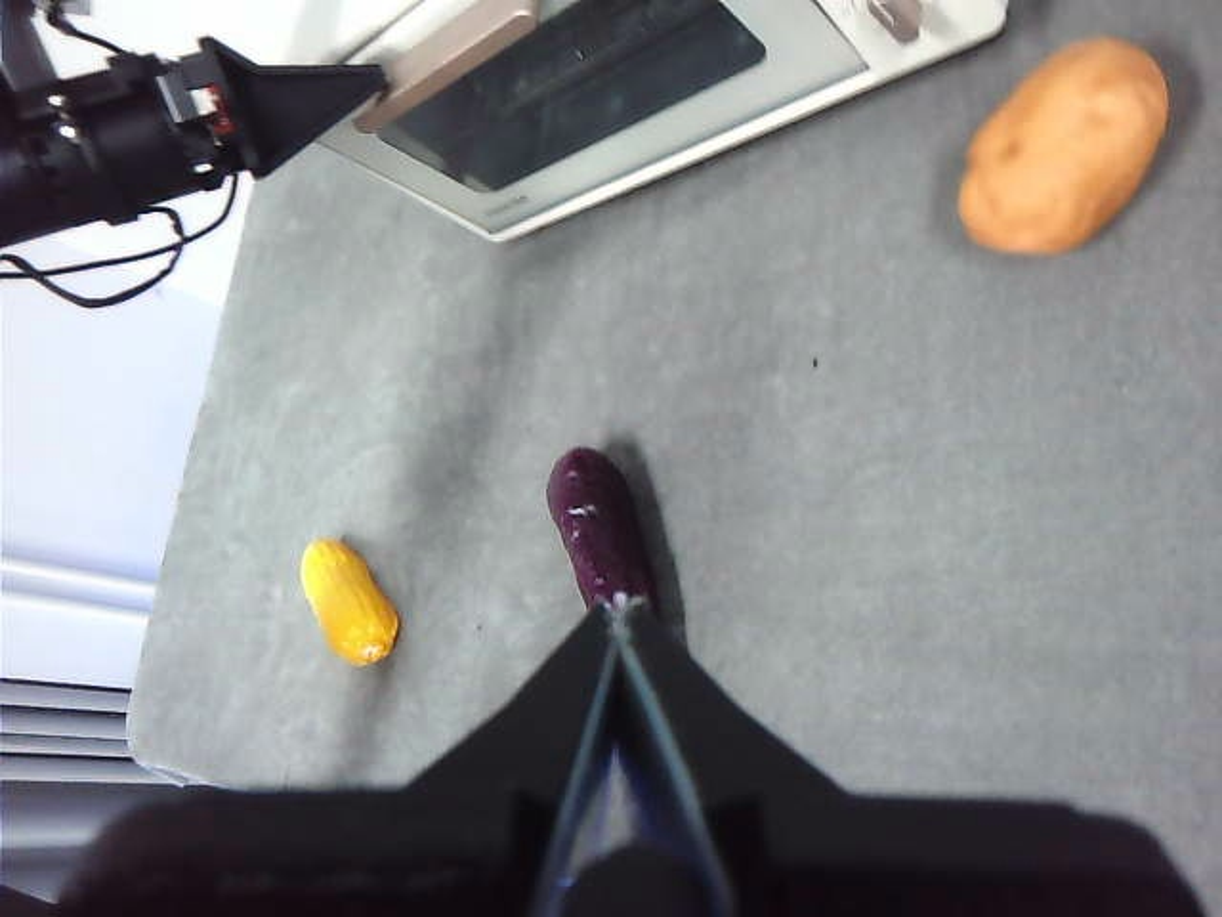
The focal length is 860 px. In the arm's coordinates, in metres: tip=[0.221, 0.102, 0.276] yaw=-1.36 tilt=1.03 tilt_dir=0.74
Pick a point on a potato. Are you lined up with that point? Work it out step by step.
Potato: at (1058, 161)
Going straight down, the gripper lands at: (1086, 780)
Offset right in the image: about 0.055 m (measured parallel to the ground, though from here the point appears left of the landing spot)
Offset up in the image: about 0.219 m
Image right, in the arm's axes = (cos(yaw), sin(yaw)) = (cos(-1.36), sin(-1.36)) = (0.209, -0.978)
Image up, in the arm's axes = (-sin(yaw), cos(yaw)) = (0.978, 0.209)
Move = offset right * image right + offset up * image up = 0.055 * (0.209, -0.978) + 0.219 * (0.978, 0.209) = (0.226, -0.008) m
New position = tip + move = (0.221, 0.102) + (0.226, -0.008) = (0.447, 0.094) m
Length of the move = sqrt(0.226^2 + (-0.008)^2) = 0.226 m
Lined up (within 0.02 m)? 0.226 >= 0.02, so no
